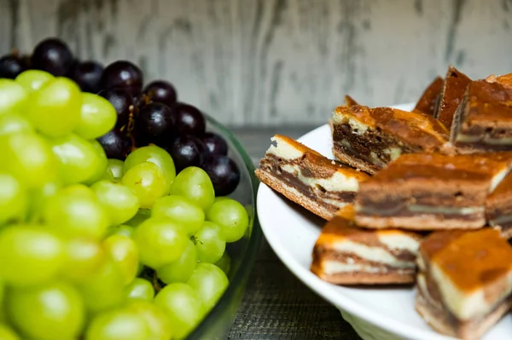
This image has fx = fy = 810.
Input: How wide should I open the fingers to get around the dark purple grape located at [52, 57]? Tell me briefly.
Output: 1.9 centimetres wide.
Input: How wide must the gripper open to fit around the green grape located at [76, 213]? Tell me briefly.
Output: I'd say 1.9 centimetres.
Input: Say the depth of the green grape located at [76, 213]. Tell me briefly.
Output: Maybe 28.9 centimetres.
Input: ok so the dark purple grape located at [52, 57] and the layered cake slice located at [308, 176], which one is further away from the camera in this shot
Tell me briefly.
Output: The dark purple grape is deeper.
